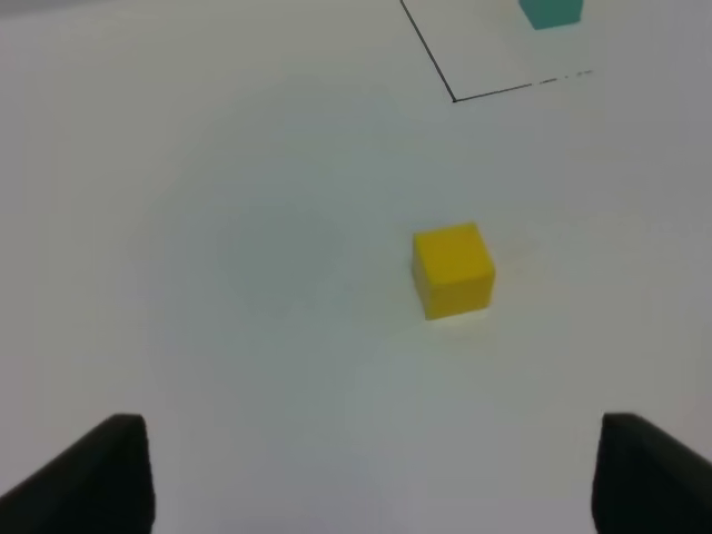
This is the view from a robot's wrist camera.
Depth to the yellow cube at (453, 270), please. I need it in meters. approx. 0.369 meters
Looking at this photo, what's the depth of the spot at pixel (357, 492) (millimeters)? approx. 331 millimeters
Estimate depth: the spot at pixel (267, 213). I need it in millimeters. approx. 453 millimeters
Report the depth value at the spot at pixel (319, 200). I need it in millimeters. approx. 460 millimeters
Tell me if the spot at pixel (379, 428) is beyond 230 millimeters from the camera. yes
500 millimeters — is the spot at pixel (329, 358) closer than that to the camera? yes
